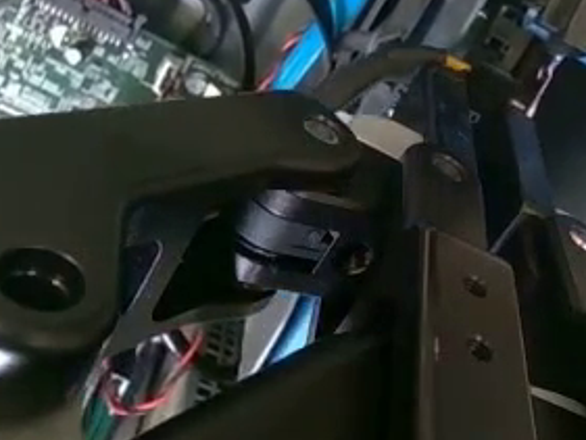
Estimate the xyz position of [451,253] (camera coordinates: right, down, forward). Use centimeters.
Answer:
(1.9, 0.4, 9.9)

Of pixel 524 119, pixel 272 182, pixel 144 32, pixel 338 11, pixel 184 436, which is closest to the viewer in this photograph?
pixel 184 436

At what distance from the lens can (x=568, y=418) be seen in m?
0.091

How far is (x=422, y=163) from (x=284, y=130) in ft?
0.073

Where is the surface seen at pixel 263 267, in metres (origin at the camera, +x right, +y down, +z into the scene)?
(-0.004, 0.006, 0.112)

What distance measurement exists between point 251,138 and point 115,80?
201mm

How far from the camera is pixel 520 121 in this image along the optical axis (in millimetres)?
152

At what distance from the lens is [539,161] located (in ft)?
0.461

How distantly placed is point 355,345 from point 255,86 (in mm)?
222

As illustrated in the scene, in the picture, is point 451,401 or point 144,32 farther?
point 144,32

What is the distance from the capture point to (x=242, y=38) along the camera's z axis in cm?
29.4

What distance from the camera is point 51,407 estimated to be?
0.245ft

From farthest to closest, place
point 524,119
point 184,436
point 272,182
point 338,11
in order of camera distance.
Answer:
point 338,11 → point 524,119 → point 272,182 → point 184,436

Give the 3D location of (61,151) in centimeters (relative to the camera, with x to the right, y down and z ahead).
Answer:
(-2.3, -0.7, 8.9)

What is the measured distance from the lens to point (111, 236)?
0.082 meters

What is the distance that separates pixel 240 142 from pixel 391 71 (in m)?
0.063

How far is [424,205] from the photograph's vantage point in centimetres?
11.1

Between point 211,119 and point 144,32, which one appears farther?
point 144,32

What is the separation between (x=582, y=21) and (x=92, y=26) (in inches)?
7.87

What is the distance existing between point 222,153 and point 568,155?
0.164 meters

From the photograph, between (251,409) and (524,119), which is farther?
(524,119)

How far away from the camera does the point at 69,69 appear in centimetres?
29.6

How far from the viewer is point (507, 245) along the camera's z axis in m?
0.128
